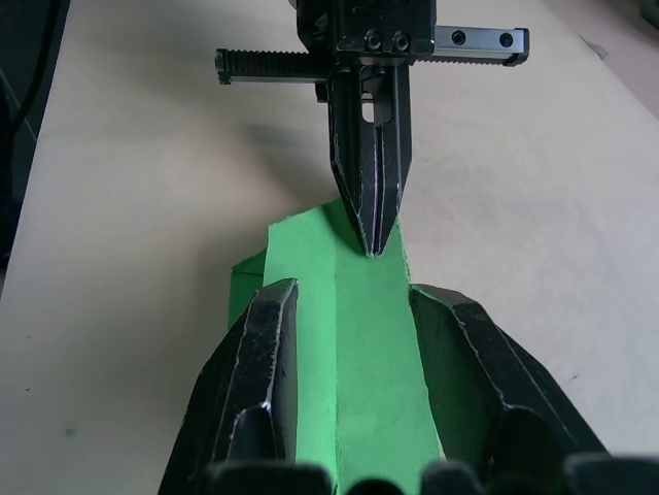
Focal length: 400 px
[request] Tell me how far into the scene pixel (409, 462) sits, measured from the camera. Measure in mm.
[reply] around 120 mm
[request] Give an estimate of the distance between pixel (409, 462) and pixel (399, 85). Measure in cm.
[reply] around 13.3 cm
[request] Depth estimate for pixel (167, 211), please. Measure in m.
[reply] around 0.160 m
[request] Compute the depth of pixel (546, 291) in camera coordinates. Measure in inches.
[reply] around 7.1 in
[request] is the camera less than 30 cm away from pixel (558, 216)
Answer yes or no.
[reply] yes
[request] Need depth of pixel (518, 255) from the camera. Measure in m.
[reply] around 0.191 m
